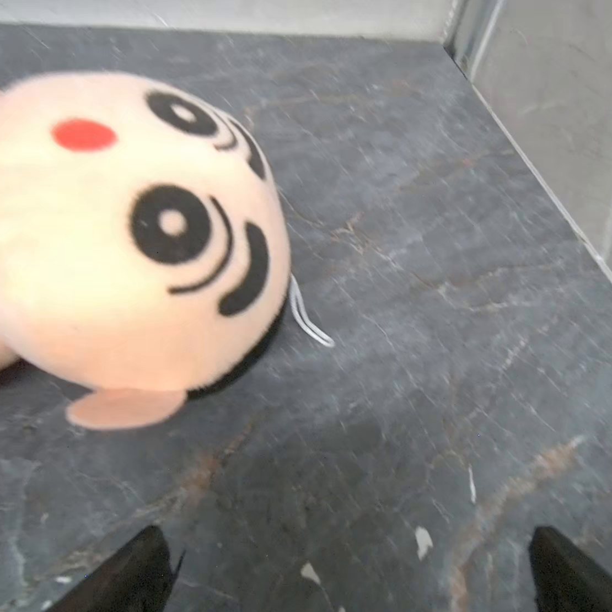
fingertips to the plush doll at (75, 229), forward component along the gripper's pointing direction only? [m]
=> 0.034
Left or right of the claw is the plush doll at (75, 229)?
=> left
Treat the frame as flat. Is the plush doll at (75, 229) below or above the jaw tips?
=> above
